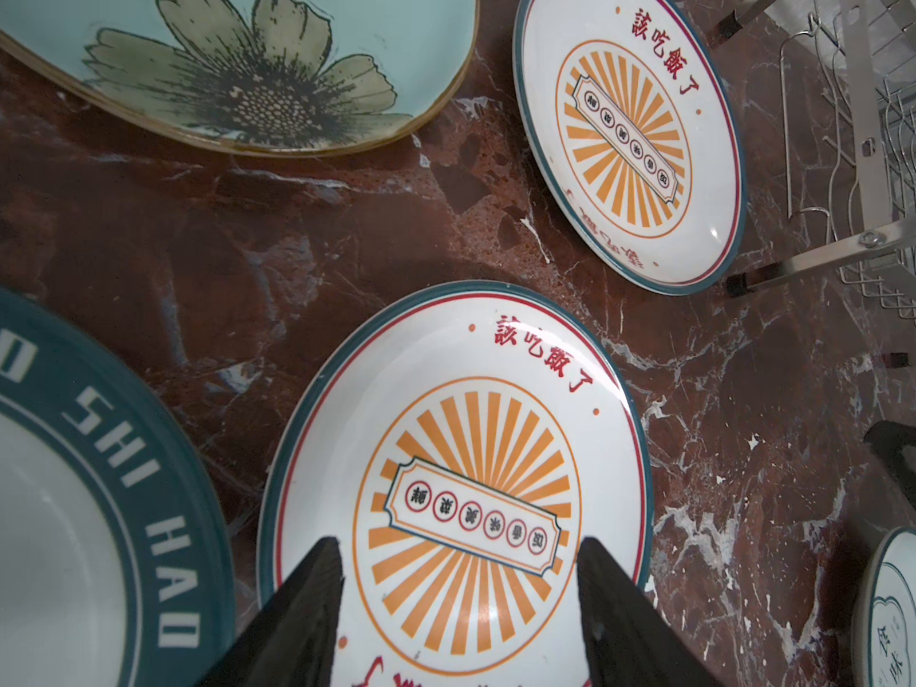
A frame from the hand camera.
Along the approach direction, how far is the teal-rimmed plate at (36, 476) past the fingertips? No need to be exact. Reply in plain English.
The along-axis distance from the fingertips to the teal-rimmed plate at (36, 476) works out to 2 centimetres.
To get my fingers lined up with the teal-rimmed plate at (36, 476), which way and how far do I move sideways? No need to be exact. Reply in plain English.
For the fingers to line up with the teal-rimmed plate at (36, 476), the hand should shift 12 centimetres left.
